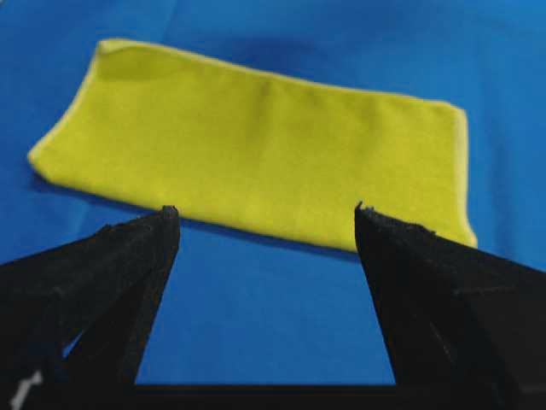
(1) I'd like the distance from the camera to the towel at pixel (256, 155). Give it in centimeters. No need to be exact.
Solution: 37 cm.
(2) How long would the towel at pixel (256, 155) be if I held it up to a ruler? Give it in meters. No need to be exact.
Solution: 0.28 m.
